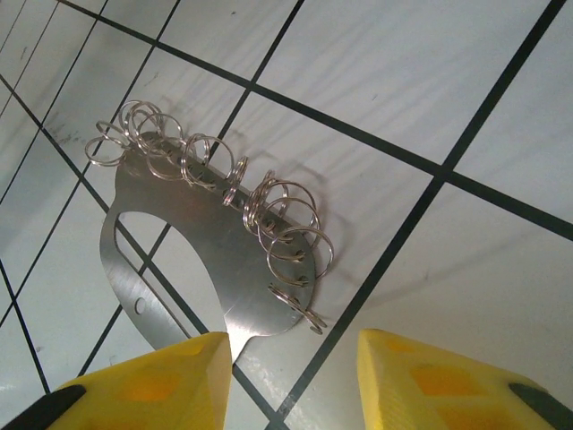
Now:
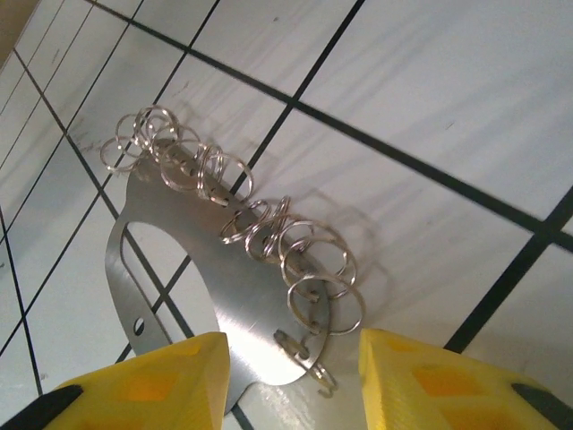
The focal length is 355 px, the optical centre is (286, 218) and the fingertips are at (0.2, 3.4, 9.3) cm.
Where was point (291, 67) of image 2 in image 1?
[248, 55]
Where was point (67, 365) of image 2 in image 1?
[62, 336]
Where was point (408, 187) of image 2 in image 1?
[347, 149]
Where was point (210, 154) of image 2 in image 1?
[194, 140]
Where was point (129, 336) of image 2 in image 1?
[128, 313]
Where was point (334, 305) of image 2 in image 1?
[315, 252]
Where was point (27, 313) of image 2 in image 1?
[17, 297]
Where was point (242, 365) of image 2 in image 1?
[239, 324]
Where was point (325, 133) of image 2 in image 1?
[280, 111]
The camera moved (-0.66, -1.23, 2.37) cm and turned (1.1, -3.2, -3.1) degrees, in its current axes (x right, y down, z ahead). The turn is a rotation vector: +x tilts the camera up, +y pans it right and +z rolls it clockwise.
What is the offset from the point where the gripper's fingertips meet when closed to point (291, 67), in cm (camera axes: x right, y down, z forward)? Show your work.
Match in image 1: (248, 55)
Lens distortion: small
Without the rotation = (248, 55) rotated by (-1.1, 3.2, 3.1) degrees = (277, 63)
Parallax in x = 277 - 291 = -14 px
Pixels from centre = 277 - 286 = -9 px
Depth = (focal length * move right - pixels from centre * move ahead) / parallax = (355 * (-0.66) - (-9) * 2.37) / (-14) = (-234.3 - (-21.33)) / (-14) = -212.97 / (-14) = 15.2 cm
Right of the camera = (x - centre x) * depth / focal length = (291 - 286) * 15.2 / 355 = 0.2 cm
Down from the camera = (y - centre y) * depth / focal length = (67 - 218) * 15.2 / 355 = -6.5 cm
From the fingertips = (right, down, depth) - fingertips = (0.2, -6.5, 15.2) - (0.2, 3.4, 9.3) = (0.0, -9.9, 5.9) cm
Would closing now pinch that exact spot? no
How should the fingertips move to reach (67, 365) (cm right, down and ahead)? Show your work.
Match in image 1: (62, 336)
Lens distortion: small
Without the rotation = (62, 336) rotated by (-1.1, 3.2, 3.1) degrees = (82, 328)
Parallax in y = 328 - 365 = -37 px
Pixels from centre = 328 - 218 = 110 px
Depth = (focal length * move down - pixels from centre * move ahead) / parallax = (355 * (-1.23) - 110 * 2.37) / (-37) = (-436.65 - 260.7) / (-37) = -697.35 / (-37) = 18.8 cm
Right of the camera ~ -11.7 cm
Down from the camera ~ 7.9 cm
From the fingertips = (right, down, depth) - fingertips = (-11.7, 7.9, 18.8) - (0.2, 3.4, 9.3) = (-11.9, 4.5, 9.5) cm
Would closing now pinch that exact spot? no
